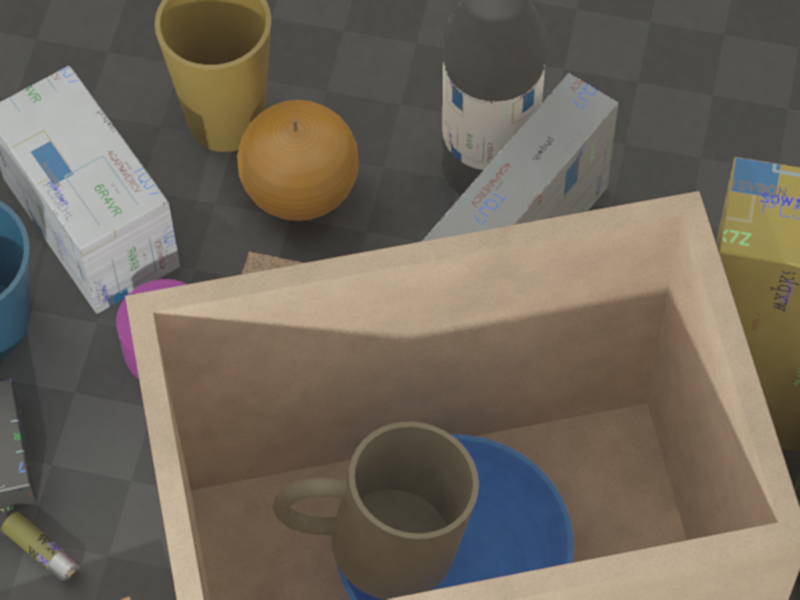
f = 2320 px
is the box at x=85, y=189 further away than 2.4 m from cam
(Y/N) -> N
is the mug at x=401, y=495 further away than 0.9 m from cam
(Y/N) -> Y
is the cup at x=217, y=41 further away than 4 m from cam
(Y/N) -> N
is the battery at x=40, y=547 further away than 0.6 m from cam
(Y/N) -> Y
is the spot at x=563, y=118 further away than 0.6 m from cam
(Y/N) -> Y
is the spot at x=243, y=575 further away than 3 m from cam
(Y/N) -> N
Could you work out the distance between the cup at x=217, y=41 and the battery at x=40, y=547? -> 0.34 m
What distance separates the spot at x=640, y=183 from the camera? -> 1.46 m
